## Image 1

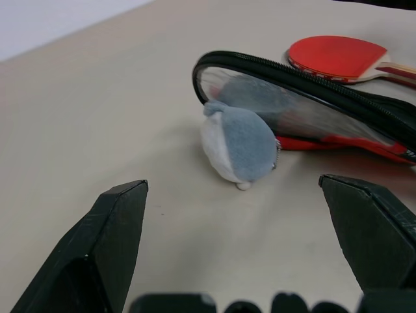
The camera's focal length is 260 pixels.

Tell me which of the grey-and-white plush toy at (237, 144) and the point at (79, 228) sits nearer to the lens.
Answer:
the point at (79, 228)
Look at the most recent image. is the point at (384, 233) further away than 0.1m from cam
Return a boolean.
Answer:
false
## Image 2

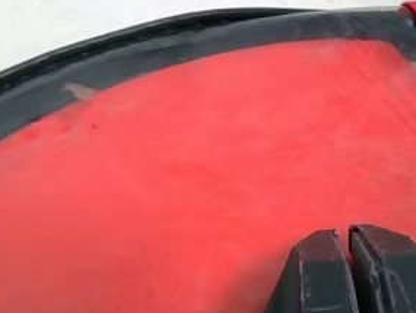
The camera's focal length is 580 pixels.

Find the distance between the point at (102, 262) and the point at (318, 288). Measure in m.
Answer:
0.050m
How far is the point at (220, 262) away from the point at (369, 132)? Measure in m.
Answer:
0.045m
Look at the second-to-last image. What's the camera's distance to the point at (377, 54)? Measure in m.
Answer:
0.399m
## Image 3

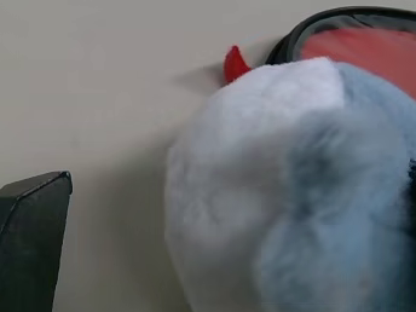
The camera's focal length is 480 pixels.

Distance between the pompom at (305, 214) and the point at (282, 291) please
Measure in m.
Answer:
0.012m
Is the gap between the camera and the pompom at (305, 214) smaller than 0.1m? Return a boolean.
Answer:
true
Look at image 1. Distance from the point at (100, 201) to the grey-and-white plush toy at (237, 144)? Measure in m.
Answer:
0.149m
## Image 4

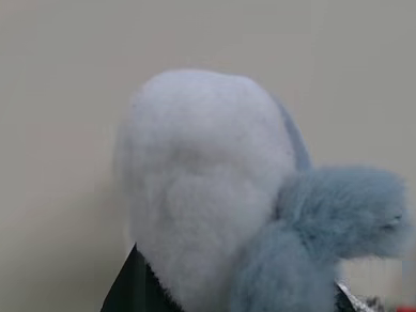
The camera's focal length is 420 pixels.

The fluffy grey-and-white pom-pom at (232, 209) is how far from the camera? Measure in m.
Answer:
0.067m
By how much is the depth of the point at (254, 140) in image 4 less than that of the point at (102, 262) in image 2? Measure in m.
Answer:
0.034m
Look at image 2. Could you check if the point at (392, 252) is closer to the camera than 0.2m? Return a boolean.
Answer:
true
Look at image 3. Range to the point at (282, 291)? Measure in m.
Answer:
0.076m
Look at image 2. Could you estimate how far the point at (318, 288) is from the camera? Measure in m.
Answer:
0.073m
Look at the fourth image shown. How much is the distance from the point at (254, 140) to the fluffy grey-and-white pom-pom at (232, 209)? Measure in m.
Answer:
0.014m
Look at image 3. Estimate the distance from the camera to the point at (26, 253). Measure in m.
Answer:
0.076m
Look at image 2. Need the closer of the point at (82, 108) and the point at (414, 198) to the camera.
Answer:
the point at (414, 198)
